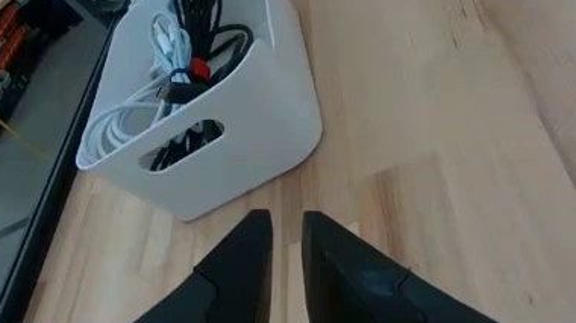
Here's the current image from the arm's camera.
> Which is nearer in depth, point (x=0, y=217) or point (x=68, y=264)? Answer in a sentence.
Weighing point (x=0, y=217) against point (x=68, y=264) for camera distance, the nearer is point (x=68, y=264).
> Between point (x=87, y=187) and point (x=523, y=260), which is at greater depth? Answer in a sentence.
Of point (x=87, y=187) and point (x=523, y=260), the camera is farther from point (x=87, y=187).
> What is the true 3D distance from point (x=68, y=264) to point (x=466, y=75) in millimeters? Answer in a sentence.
Between point (x=68, y=264) and point (x=466, y=75), the distance is 303 mm.
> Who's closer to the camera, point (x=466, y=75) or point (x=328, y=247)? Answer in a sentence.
For point (x=466, y=75) versus point (x=328, y=247), closer to the camera is point (x=328, y=247).
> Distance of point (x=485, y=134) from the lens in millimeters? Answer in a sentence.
Point (x=485, y=134) has a depth from the camera of 227 mm.
